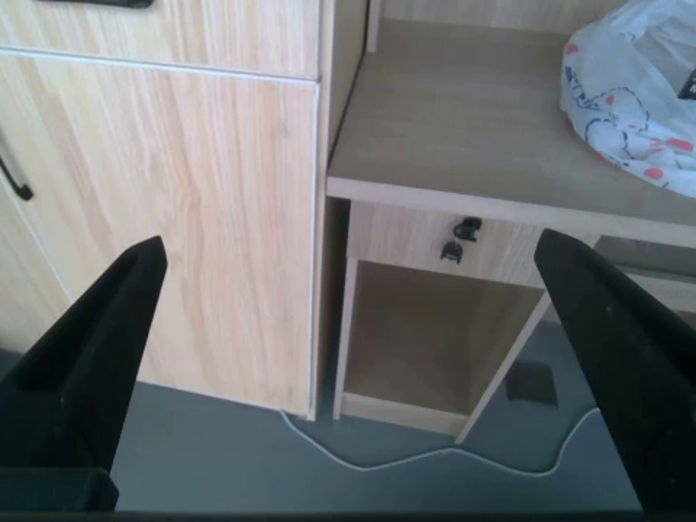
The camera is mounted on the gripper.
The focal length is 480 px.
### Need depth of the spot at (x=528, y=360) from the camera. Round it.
About 48 inches.

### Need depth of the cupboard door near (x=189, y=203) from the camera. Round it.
About 24 inches.

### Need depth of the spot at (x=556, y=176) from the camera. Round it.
About 23 inches.

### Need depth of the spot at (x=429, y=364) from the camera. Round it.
About 42 inches.

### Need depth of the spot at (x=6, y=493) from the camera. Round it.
About 2 inches.

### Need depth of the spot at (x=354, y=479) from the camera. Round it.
About 40 inches.

